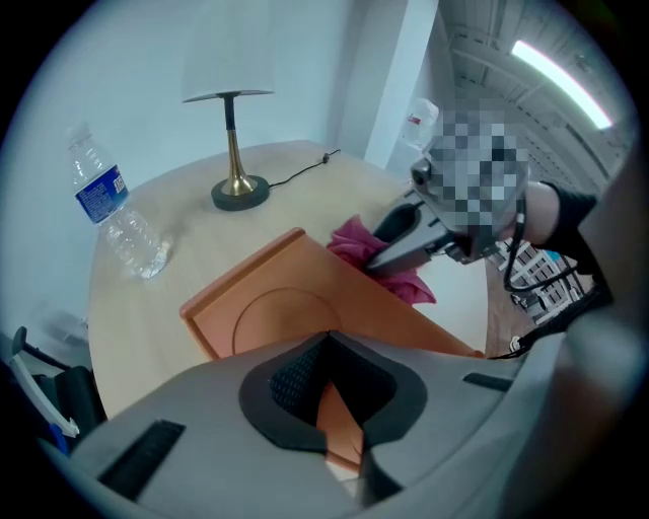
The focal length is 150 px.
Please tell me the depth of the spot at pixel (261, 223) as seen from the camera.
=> 0.270 m
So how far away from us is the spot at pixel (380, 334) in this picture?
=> 0.118 m
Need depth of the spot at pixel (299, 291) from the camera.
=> 0.123 m
